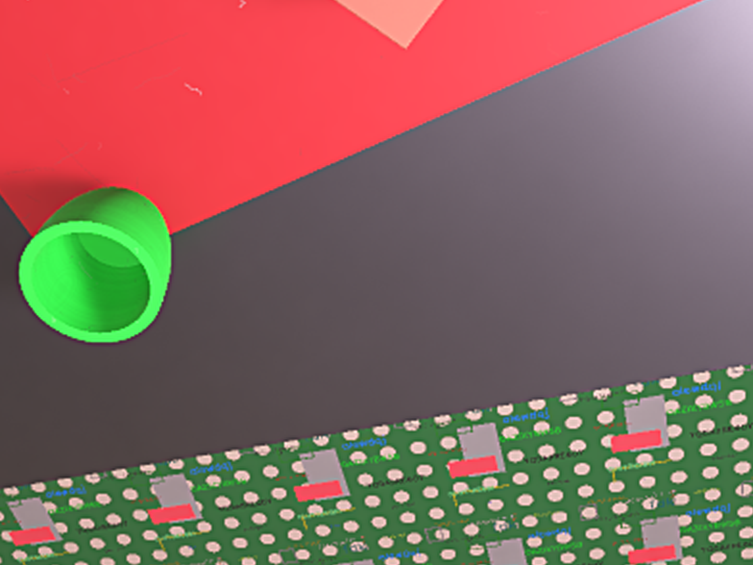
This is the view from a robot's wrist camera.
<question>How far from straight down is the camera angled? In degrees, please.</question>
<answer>33</answer>
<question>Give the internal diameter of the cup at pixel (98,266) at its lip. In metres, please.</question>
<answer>0.05</answer>
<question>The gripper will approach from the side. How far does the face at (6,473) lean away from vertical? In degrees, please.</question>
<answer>90</answer>
